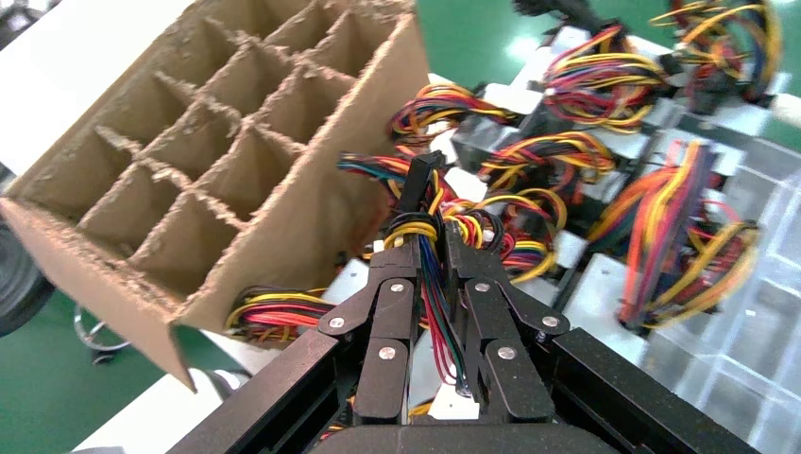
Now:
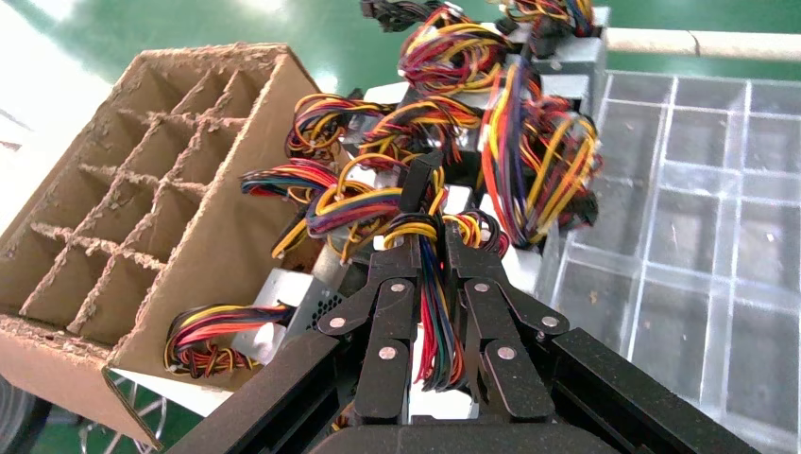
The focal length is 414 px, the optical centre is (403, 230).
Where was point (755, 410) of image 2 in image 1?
out of view
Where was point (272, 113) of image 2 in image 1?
[382, 81]
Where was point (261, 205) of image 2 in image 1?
[346, 179]
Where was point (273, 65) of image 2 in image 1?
[392, 21]
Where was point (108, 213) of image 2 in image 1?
[179, 137]
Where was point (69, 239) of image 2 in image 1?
[138, 158]
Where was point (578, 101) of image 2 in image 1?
[724, 178]
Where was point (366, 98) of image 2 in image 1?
[490, 97]
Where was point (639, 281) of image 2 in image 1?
[700, 362]
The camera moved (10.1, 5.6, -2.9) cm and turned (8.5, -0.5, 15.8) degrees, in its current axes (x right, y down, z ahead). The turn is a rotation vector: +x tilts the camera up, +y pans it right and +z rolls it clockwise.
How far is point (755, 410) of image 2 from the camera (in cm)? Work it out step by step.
Same point in image 1: out of view, so can't triangulate
Depth ≈ 37.4 cm
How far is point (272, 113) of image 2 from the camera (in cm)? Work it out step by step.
Same point in image 1: (382, 81)
Lens distortion: small
Without the rotation = (382, 81) rotated by (-8.5, 0.5, -15.8) degrees = (356, 157)
Shift in x = 356 − 272 = 84 px
Pixels from centre = 356 − 403 = -47 px
Depth = (focal length × move right − pixels from centre × move ahead) ÷ shift = (414 × 10.1 − (-47) × (-2.9)) ÷ 84 = (4181.4 − 136.3) ÷ 84 = 4045.1 ÷ 84 = 48.2 cm
